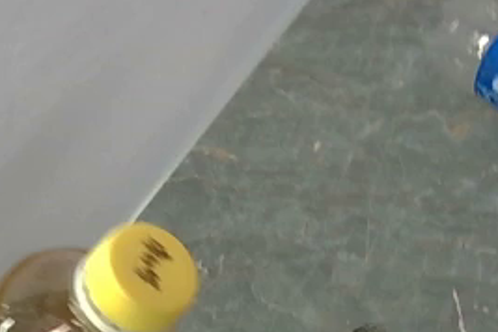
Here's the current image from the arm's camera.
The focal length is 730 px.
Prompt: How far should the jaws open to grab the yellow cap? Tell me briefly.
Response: Approximately 1.3 inches.

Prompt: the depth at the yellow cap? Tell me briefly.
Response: That's 7.7 inches.

